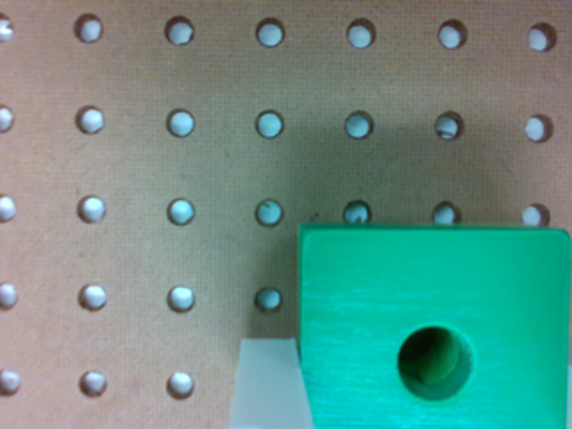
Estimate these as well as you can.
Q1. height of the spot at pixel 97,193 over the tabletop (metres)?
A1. 0.000

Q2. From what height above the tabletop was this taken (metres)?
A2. 0.156

